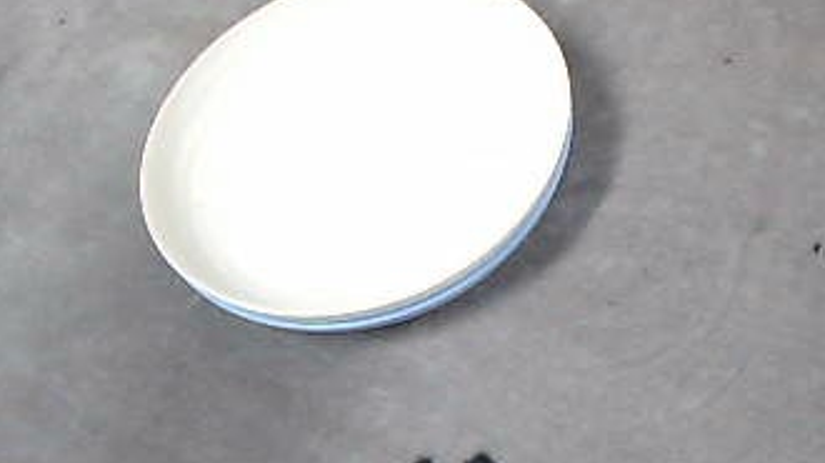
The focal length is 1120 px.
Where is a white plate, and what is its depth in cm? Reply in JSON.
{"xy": [358, 151], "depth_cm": 52.7}
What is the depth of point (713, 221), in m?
0.473
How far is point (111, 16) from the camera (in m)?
0.637
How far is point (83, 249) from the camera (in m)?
0.547
